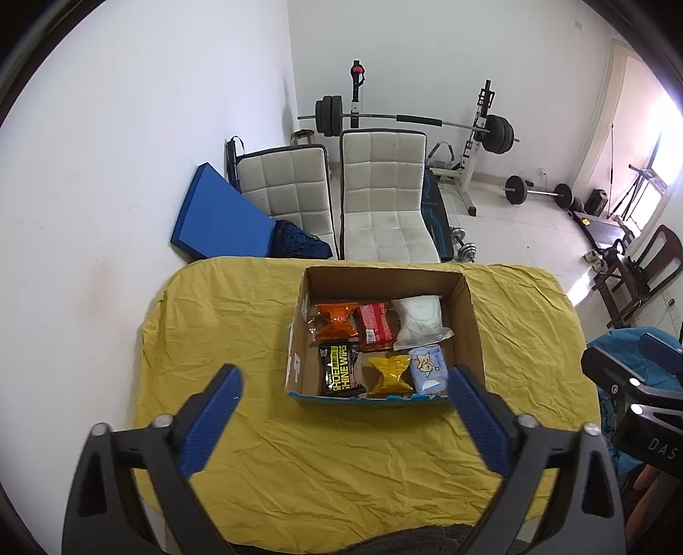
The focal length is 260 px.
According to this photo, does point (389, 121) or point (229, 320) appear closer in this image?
point (229, 320)

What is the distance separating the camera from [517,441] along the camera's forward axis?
2.40 inches

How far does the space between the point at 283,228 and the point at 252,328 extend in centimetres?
59.0

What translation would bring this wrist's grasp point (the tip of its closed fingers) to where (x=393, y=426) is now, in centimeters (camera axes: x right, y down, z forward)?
(9.4, 22.0, 30.6)

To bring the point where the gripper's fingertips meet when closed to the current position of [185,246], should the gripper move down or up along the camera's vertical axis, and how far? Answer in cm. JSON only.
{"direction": "up", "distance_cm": 15.7}

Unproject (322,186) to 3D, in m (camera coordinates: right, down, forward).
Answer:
(-0.084, -0.415, 0.989)

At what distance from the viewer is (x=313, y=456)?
0.403 meters

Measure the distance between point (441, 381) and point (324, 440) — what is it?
24.2 centimetres

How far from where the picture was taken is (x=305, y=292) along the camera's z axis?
515 mm

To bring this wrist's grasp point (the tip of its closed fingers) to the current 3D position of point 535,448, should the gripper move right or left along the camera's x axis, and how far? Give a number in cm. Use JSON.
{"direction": "right", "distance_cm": 6.0}

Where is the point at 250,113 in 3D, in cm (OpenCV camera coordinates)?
(-44.5, -84.7, 99.3)

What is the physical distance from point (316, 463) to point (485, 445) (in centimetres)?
42.2

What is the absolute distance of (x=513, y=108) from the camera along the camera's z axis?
148.0cm

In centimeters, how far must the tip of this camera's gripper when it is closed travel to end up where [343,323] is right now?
37.0

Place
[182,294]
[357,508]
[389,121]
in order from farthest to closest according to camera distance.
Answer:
1. [389,121]
2. [182,294]
3. [357,508]

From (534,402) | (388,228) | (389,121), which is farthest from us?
(389,121)

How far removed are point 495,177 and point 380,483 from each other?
2.700 m

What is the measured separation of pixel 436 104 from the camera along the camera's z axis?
160.9 centimetres

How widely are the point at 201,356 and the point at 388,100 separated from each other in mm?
2078

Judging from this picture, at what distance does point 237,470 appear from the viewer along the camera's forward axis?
14.62 inches

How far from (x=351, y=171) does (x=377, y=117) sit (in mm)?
857

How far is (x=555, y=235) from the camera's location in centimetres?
180.3

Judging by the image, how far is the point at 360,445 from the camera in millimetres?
418

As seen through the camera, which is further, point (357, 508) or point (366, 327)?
point (366, 327)

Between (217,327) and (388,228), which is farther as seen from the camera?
(388,228)

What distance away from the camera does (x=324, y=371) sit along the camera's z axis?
480 millimetres

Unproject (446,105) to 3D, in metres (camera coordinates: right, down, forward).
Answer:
(0.829, -1.487, 1.600)
